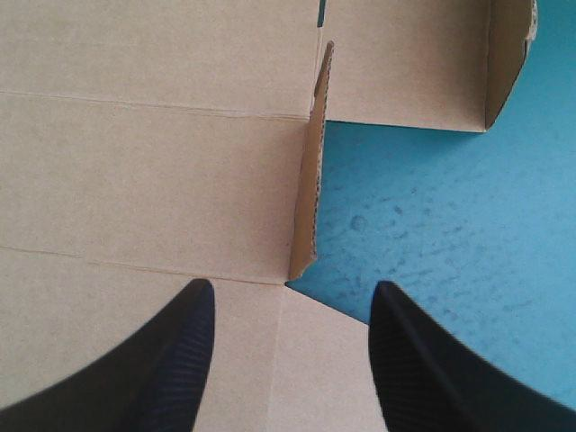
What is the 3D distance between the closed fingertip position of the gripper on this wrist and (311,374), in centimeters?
13.3

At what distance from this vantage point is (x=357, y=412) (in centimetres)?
23.3

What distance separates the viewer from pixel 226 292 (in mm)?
250

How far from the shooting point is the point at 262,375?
24.0 cm

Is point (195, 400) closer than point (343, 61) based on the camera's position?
Yes

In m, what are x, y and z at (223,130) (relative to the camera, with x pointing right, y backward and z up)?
(-0.038, -0.269, 0.039)

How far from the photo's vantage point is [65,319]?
0.833 feet

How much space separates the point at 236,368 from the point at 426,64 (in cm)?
20.6

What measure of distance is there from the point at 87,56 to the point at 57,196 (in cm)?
9.2

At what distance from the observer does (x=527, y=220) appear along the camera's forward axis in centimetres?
24.6

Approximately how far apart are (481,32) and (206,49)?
167mm

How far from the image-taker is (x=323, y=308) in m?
0.245

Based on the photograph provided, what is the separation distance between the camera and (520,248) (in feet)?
0.798

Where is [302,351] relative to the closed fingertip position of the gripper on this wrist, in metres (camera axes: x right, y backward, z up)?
(0.007, -0.119, -0.052)

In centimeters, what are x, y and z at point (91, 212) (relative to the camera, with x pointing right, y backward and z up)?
(-11.6, -26.5, -1.0)

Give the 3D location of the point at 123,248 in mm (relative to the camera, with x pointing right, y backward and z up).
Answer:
(-95, -259, -31)

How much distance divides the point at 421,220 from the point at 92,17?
0.798 feet

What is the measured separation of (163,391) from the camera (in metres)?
0.078

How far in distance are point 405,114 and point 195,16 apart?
146mm

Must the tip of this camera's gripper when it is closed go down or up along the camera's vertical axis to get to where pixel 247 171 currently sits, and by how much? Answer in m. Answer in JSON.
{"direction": "up", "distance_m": 0.046}

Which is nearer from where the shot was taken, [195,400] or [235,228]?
[195,400]

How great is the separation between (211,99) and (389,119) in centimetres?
10.8

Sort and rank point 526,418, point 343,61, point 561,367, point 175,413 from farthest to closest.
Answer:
1. point 343,61
2. point 561,367
3. point 175,413
4. point 526,418

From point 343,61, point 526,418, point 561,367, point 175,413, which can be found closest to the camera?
point 526,418

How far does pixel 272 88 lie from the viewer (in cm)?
27.2

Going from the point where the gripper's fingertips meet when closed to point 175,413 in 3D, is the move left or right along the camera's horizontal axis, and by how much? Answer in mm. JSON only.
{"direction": "left", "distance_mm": 23}

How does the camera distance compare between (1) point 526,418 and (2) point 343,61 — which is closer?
(1) point 526,418
